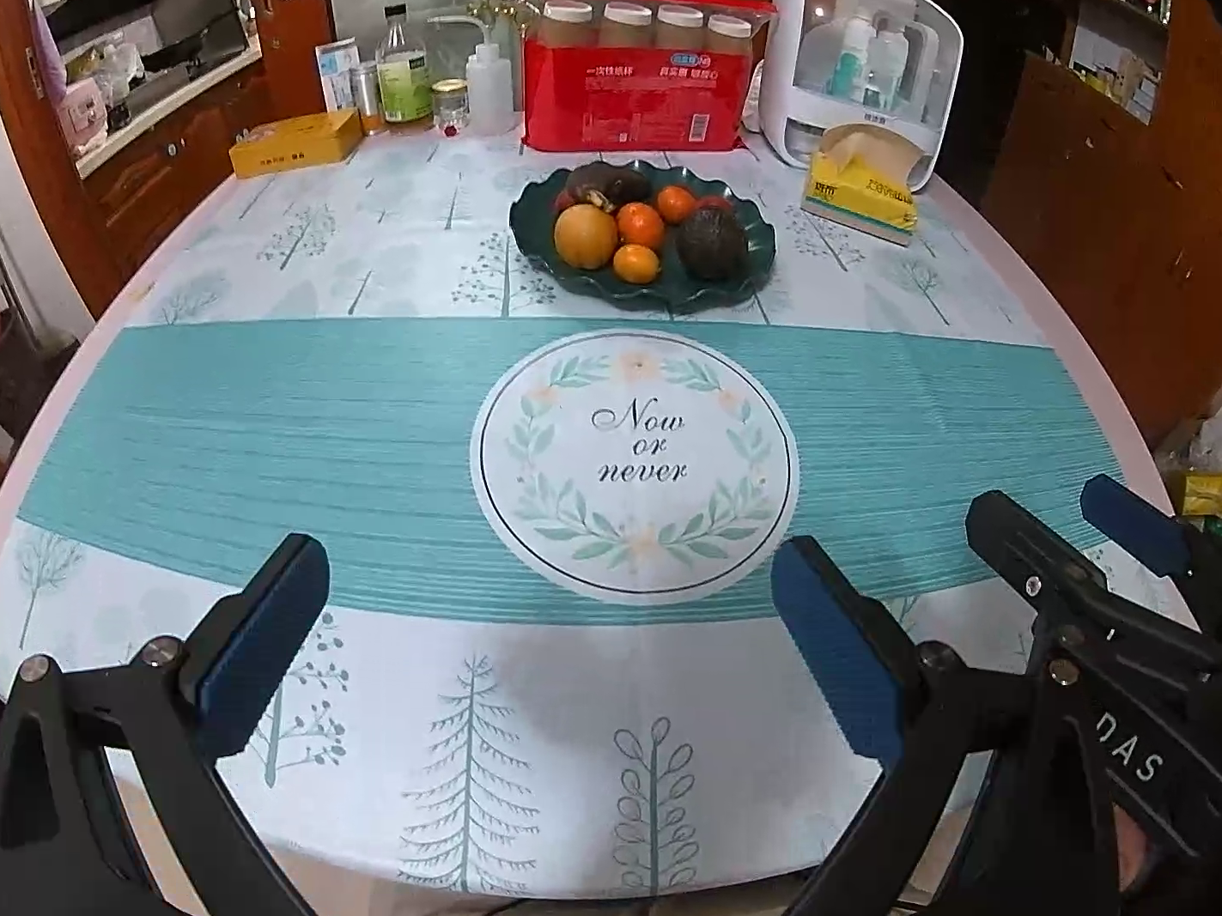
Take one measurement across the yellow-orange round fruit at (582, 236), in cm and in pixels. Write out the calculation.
Actual size ≈ 5.2 cm
Edges: (555, 223), (613, 251)
Size in the image = √((613 − 555)² + (251 − 223)²) = 64 px
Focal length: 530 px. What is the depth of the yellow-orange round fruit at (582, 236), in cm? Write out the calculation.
Depth = focal length × actual size / size in the image = 530 × 5.2 / 64 = 43.1 cm
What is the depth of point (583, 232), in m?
0.403
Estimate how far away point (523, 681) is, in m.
0.224
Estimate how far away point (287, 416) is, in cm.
33.6
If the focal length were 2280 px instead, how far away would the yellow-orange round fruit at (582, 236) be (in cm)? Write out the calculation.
Depth = focal length × actual size / size in the image = 2280 × 5.2 / 64 = 185.2 cm
